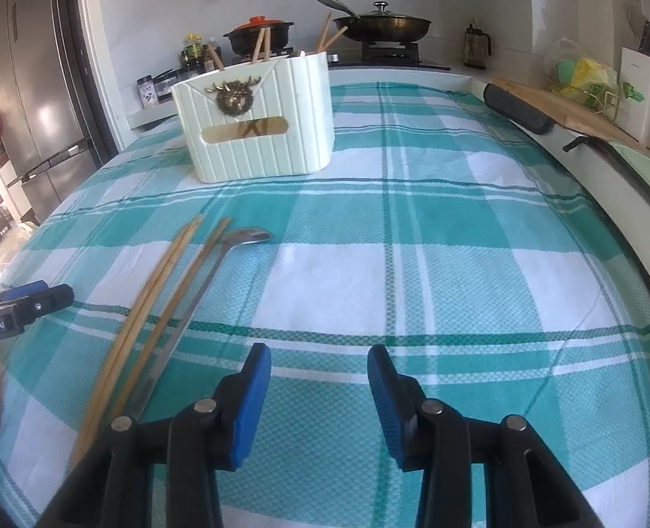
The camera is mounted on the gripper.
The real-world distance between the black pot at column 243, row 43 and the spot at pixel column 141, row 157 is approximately 61.3 cm.
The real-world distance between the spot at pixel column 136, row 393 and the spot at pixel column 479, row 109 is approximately 70.3 cm.
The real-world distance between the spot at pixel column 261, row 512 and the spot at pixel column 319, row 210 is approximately 21.9 cm.
